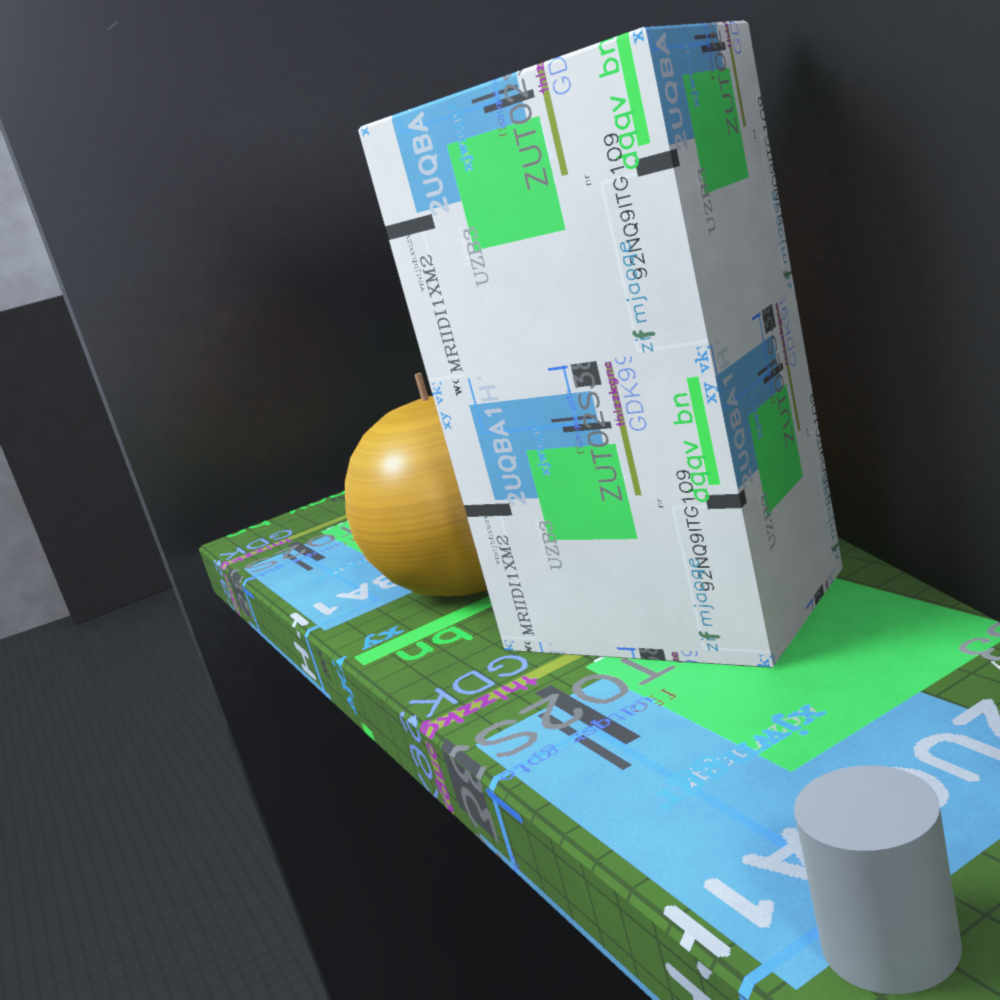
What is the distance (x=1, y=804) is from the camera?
7.147 feet

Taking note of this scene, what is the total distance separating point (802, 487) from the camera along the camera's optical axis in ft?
1.00

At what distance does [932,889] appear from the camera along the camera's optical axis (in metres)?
0.17

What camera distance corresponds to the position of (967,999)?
0.548 ft

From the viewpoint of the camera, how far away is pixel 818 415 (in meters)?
0.34

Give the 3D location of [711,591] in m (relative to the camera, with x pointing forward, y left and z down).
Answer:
(0.284, -0.058, 0.025)

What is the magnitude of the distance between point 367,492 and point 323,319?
1.075 feet

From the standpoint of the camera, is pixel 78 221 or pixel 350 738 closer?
pixel 78 221

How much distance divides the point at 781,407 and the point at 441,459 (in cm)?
11.9

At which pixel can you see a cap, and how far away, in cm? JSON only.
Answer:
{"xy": [879, 878], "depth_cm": 16.4}

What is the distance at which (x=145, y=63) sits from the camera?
59.4cm

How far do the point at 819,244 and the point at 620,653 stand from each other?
5.37 inches

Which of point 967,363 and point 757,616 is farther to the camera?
point 757,616

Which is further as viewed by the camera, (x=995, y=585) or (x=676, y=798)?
(x=995, y=585)

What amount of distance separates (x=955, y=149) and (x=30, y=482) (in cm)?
328.2

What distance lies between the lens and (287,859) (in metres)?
0.70

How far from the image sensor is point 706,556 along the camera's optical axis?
280 mm

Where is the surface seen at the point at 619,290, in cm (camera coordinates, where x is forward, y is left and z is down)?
(26.4, -3.1, -5.4)
